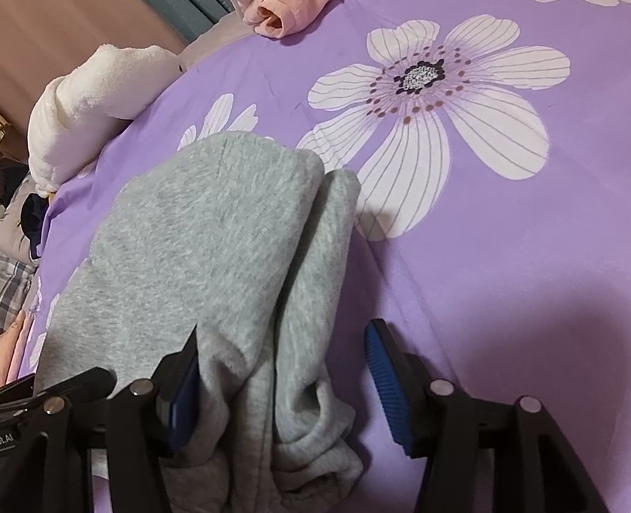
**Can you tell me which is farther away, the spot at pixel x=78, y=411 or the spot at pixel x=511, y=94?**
the spot at pixel x=511, y=94

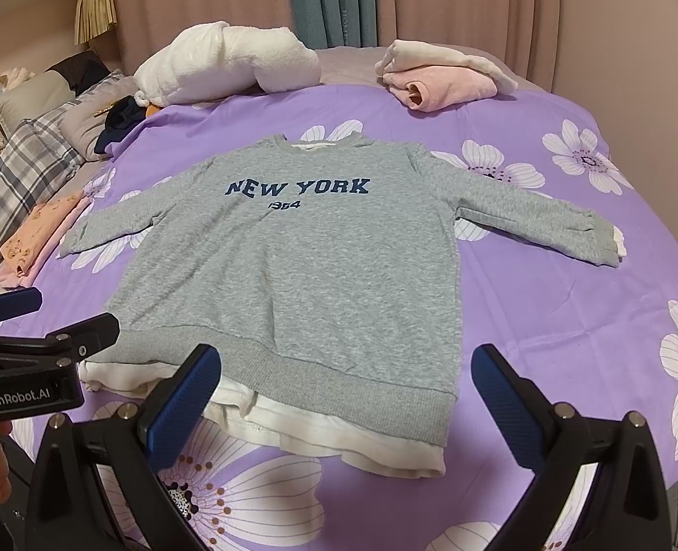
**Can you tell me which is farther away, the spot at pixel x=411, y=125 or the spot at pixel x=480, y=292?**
the spot at pixel x=411, y=125

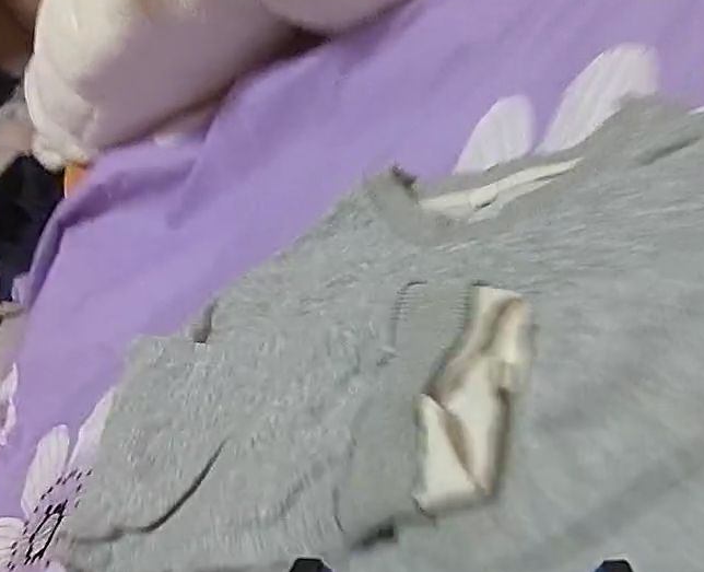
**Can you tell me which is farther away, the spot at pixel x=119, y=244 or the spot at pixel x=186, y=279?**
the spot at pixel x=119, y=244

